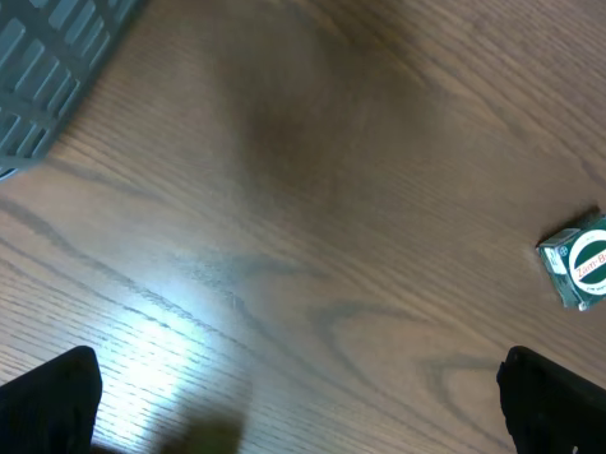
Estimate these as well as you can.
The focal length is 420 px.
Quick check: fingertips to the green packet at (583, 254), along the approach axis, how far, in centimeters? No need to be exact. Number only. 23
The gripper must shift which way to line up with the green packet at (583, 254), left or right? right
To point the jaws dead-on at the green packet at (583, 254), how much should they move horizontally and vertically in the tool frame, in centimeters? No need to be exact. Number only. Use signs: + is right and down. (25, 10)
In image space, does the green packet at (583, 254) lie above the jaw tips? yes
